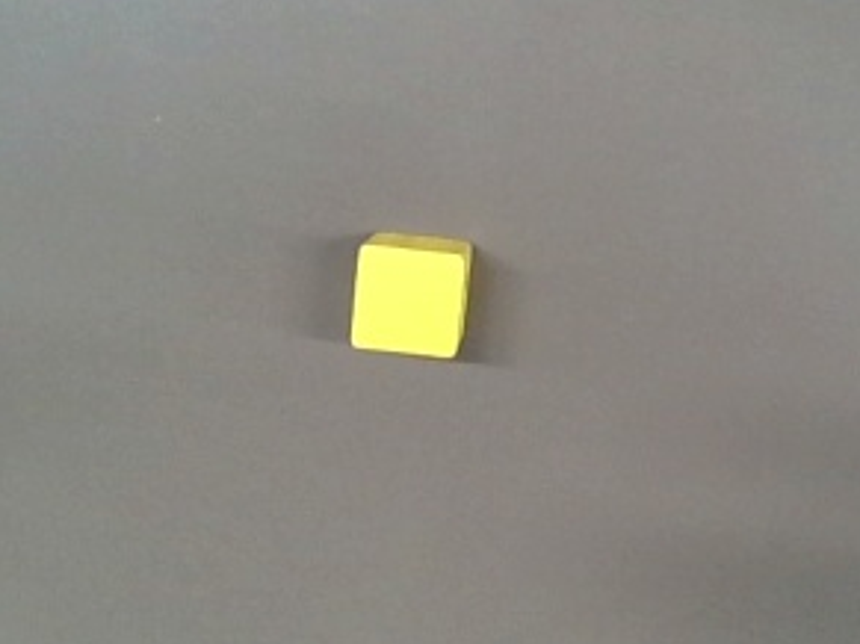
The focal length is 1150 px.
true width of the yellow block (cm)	5.2
